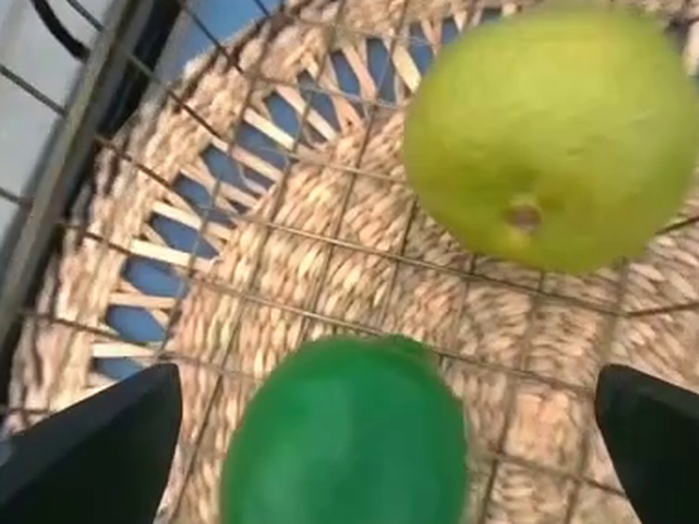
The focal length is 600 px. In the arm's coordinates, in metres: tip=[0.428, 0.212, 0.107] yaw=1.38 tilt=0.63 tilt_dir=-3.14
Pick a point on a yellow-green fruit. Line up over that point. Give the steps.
Yellow-green fruit: pixel (552, 133)
Spot straight below the gripper: (401, 418)
Error right in the picture ≈ 0.042 m
Error up in the picture ≈ 0.069 m
Picture right, in the arm's axes = (cos(yaw), sin(yaw)) = (cos(1.38), sin(1.38)) = (0.190, 0.982)
Picture up, in the arm's axes = (-sin(yaw), cos(yaw)) = (-0.982, 0.190)
Move = error right × picture right + error up × picture up = 0.042 × (0.190, 0.982) + 0.069 × (-0.982, 0.190) = (-0.060, 0.054) m
Target = tip + move = (0.428, 0.212) + (-0.060, 0.054) = (0.368, 0.266) m
Distance to move = √((-0.060)² + 0.054²) = 0.081 m
Already lined up (within 0.02 m)? 0.081 ≥ 0.02, so no
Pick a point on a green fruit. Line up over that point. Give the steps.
Green fruit: pixel (340, 475)
Spot straight below the gripper: (401, 418)
Error right in the picture ≈ -0.016 m
Error up in the picture ≈ -0.014 m
Picture right, in the arm's axes = (cos(yaw), sin(yaw)) = (cos(1.38), sin(1.38)) = (0.190, 0.982)
Picture up, in the arm's axes = (-sin(yaw), cos(yaw)) = (-0.982, 0.190)
Move = error right × picture right + error up × picture up = -0.016 × (0.190, 0.982) + (-0.014) × (-0.982, 0.190) = (0.011, -0.018) m
Target = tip + move = (0.428, 0.212) + (0.011, -0.018) = (0.439, 0.194) m
Distance to move = √(0.011² + (-0.018)²) = 0.021 m
Already lined up (within 0.02 m)? 0.021 ≥ 0.02, so no
